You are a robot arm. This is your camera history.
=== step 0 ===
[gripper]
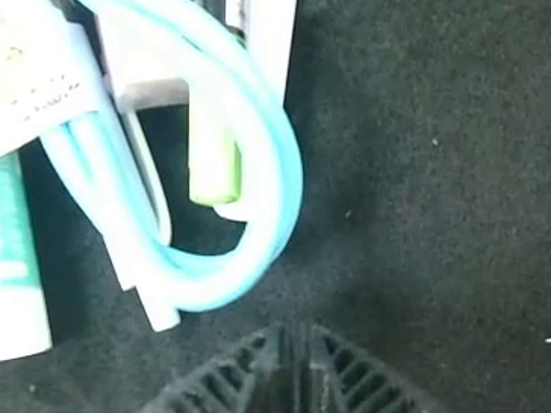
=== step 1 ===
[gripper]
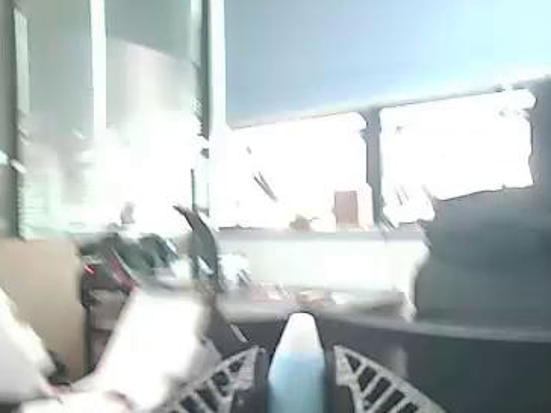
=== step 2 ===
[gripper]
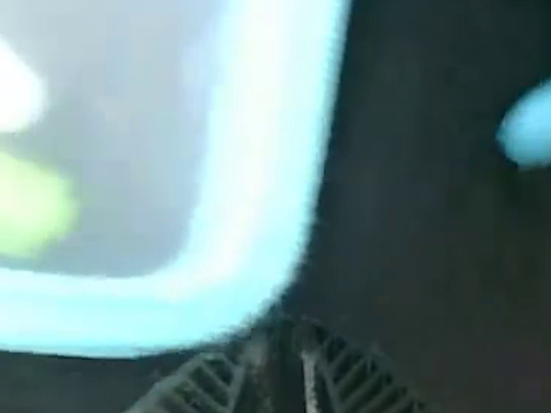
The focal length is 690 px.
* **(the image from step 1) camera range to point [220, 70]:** 2.87 m
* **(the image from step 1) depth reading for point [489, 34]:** 2.02 m
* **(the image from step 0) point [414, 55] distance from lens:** 0.16 m
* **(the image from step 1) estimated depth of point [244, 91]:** 2.77 m
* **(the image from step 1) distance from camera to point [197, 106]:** 2.95 m
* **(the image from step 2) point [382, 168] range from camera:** 0.14 m
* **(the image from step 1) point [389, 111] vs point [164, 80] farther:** point [164, 80]
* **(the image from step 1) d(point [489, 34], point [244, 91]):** 1.06 m
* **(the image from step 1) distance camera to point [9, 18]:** 2.60 m
